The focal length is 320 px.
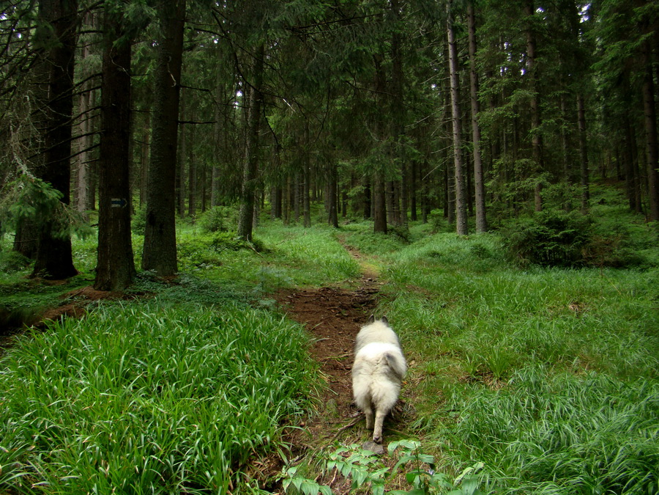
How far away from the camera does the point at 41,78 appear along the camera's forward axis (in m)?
6.68

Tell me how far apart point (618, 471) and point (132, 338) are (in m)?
4.01

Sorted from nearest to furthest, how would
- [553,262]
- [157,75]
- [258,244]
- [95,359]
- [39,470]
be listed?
[39,470] < [95,359] < [157,75] < [553,262] < [258,244]

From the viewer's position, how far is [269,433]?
2.69 meters

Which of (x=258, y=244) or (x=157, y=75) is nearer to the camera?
(x=157, y=75)

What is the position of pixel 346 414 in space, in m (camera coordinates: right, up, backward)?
(0.17, -1.68, -3.25)

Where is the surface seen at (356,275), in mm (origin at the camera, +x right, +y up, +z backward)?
(764, -795, -9242)

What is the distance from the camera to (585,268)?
7758mm

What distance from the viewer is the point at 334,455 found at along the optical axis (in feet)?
6.92

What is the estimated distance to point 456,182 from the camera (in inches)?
595

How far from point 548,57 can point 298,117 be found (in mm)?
12336

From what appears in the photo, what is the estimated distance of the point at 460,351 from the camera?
3992 mm

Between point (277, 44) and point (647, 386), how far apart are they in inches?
303

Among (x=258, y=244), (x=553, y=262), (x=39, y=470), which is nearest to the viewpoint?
(x=39, y=470)

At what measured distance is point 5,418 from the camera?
2.46m

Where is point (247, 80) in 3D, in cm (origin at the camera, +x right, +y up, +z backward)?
(-173, 352, -681)

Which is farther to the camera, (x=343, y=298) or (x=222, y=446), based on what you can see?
(x=343, y=298)

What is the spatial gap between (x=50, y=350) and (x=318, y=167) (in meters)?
5.92

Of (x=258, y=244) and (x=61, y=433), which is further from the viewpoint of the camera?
(x=258, y=244)

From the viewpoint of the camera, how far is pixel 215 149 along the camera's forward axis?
7.41m

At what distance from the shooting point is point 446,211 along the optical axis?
29.0 metres

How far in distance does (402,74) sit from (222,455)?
903cm

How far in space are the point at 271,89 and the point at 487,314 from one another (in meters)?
6.80
